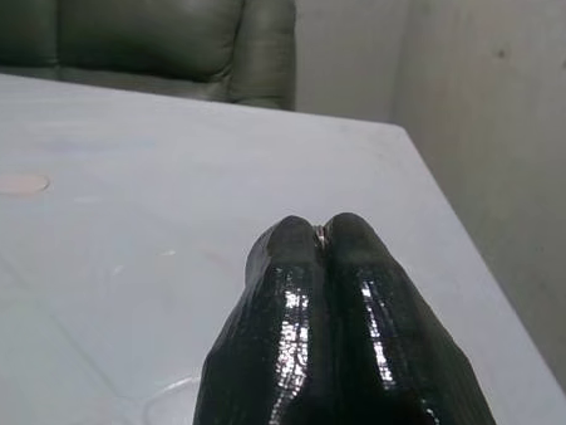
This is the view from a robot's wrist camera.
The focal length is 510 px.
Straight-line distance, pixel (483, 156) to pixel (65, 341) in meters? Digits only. 0.734
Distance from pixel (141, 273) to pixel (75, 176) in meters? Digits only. 0.178
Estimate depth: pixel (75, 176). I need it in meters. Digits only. 0.471
